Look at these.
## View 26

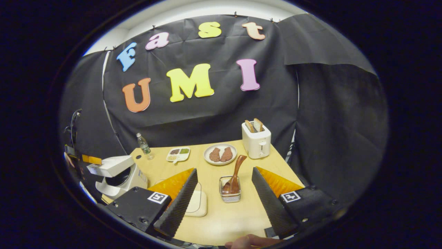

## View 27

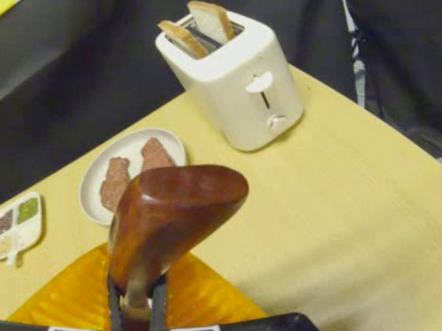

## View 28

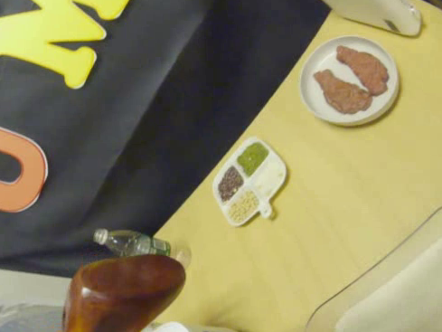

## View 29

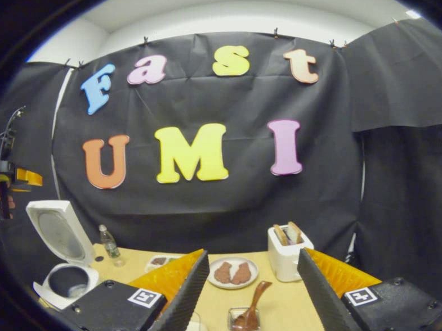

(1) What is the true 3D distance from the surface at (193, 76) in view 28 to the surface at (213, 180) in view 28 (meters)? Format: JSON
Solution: {"value_m": 0.281}
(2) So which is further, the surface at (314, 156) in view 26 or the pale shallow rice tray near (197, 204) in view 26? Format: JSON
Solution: {"value": "surface at (314, 156) in view 26"}
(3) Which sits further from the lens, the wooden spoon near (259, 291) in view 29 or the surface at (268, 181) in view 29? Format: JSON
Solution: {"value": "surface at (268, 181) in view 29"}
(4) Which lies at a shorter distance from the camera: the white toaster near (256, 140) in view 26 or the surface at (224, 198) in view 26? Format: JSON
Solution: {"value": "surface at (224, 198) in view 26"}
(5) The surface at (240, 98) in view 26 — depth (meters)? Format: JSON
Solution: {"value_m": 0.840}
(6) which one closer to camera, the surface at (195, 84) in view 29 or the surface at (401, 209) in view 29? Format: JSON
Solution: {"value": "surface at (401, 209) in view 29"}
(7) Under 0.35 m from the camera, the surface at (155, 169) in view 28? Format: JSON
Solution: {"value": false}
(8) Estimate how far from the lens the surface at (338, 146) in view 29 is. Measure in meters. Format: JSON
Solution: {"value_m": 0.847}
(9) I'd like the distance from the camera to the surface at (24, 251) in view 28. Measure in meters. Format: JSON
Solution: {"value_m": 0.682}
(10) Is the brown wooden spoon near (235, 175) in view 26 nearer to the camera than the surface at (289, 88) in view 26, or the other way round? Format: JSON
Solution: {"value": "brown wooden spoon near (235, 175) in view 26"}
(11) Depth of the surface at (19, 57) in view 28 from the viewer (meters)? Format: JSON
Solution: {"value_m": 0.521}
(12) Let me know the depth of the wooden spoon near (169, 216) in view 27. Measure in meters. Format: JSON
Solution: {"value_m": 0.074}
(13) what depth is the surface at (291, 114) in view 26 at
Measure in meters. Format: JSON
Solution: {"value_m": 0.889}
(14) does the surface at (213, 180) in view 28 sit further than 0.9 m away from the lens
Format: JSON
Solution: {"value": false}
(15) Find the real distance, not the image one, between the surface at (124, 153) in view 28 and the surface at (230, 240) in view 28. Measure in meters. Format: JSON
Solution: {"value_m": 0.359}
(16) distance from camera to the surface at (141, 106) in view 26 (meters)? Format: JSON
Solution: {"value_m": 0.752}
